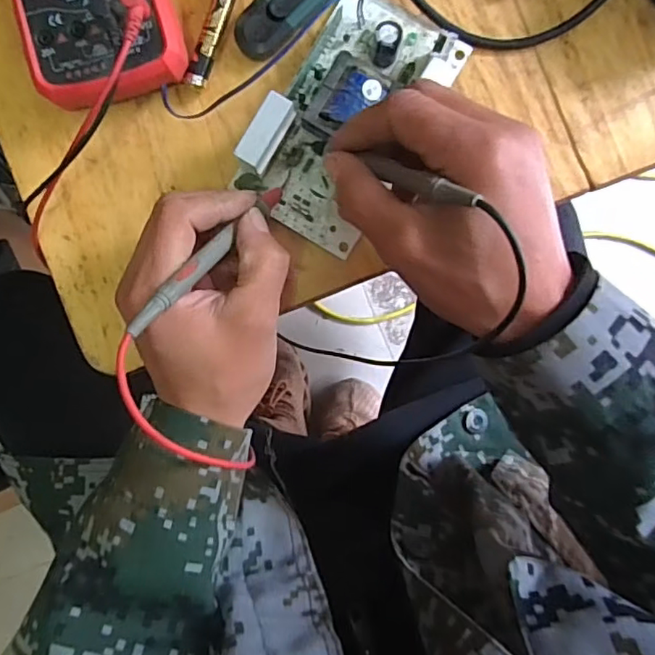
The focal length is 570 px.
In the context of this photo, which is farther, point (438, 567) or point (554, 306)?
point (438, 567)

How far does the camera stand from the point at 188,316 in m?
0.27

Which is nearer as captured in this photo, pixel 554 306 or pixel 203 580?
pixel 554 306

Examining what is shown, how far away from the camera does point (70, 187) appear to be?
1.130ft

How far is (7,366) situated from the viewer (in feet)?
1.60

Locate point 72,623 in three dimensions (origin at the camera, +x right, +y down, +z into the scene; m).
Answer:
(-0.125, 0.144, 0.284)

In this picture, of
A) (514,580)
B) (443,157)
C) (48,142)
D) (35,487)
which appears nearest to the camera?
(443,157)

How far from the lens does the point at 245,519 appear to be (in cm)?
36.3

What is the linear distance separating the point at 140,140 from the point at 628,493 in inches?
12.78

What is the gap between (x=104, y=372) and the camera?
352 millimetres

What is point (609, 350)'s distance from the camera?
0.827 ft

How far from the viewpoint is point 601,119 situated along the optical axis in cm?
34.4

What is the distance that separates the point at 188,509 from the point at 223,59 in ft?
0.86

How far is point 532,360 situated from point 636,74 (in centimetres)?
21.3

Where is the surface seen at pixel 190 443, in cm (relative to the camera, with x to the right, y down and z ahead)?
(-7.0, 5.9, 29.4)

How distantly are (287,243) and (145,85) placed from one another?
0.12 metres

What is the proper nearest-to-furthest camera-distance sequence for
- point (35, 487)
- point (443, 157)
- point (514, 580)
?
point (443, 157)
point (514, 580)
point (35, 487)

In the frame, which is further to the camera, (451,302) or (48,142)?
(48,142)

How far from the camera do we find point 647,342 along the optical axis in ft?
0.85

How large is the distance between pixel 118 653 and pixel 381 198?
251 mm

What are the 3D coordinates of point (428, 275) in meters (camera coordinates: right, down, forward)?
(0.045, -0.024, 0.256)

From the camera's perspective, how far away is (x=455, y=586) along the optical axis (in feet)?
1.10
